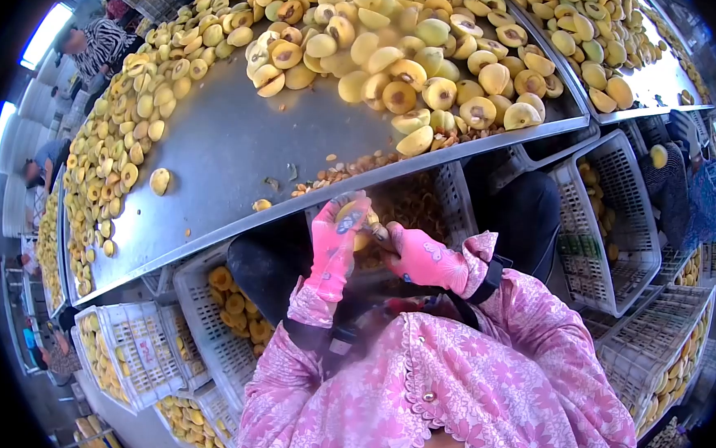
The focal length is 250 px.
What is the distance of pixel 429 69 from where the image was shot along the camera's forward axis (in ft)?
1.26

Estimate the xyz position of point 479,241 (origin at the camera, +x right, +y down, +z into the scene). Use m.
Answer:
(0.155, 0.023, 0.296)

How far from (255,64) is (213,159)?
239 millimetres

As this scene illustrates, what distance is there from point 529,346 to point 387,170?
33.4 cm

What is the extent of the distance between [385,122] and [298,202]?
212 mm

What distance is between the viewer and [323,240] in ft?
1.03

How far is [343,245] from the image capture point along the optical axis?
12.00 inches

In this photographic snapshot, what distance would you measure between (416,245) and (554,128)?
340 mm

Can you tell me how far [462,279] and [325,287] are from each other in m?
0.17

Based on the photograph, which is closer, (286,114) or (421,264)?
(421,264)

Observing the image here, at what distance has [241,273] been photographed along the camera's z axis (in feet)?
1.31

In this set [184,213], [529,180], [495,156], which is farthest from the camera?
[495,156]

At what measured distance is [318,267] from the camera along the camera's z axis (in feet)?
1.02

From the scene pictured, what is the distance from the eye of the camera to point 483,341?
0.835 feet

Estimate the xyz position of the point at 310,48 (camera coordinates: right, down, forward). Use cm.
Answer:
(-9.9, -34.9, 40.8)

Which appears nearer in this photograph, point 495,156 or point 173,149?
point 173,149

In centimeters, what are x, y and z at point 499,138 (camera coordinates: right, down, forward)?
(22.8, -14.0, 34.7)

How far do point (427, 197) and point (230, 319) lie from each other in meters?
0.78

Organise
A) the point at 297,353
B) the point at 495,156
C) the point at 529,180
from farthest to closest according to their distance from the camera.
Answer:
the point at 495,156 > the point at 529,180 > the point at 297,353

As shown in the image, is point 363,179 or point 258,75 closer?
point 363,179

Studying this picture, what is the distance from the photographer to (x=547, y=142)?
70.1cm

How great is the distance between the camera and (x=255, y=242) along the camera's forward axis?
42.9 centimetres

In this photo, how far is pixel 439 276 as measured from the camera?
29.9cm
